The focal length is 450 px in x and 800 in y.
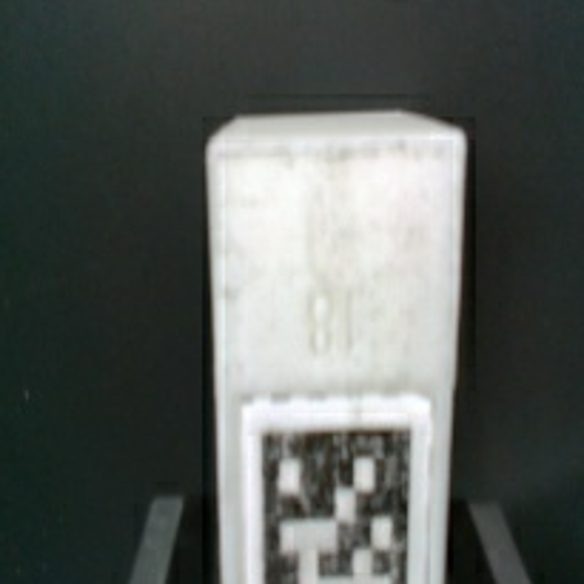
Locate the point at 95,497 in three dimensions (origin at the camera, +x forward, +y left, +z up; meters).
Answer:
(0.118, 0.051, -0.030)

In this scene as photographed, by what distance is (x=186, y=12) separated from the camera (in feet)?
0.296

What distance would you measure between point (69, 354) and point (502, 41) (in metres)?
0.103

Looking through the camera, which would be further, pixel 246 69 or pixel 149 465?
pixel 149 465

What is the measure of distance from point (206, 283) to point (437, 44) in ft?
0.177

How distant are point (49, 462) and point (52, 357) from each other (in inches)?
0.70

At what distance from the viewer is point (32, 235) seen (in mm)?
109

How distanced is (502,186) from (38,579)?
132mm

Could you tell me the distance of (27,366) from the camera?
11.6 centimetres

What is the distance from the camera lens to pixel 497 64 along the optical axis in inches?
3.04

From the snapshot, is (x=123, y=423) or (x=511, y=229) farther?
(x=123, y=423)

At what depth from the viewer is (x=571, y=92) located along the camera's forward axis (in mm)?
75

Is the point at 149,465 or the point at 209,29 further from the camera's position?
the point at 149,465

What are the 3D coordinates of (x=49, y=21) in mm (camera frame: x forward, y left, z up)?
(99, 52, 33)

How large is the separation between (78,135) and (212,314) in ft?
0.123

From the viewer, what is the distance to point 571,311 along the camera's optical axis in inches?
3.16

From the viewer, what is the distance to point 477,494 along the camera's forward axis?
0.296 feet

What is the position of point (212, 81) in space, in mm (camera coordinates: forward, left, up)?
(91, 16, 24)

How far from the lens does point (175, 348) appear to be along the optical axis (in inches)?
4.09

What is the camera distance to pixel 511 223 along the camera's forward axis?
81 millimetres

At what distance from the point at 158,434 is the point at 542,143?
89 mm
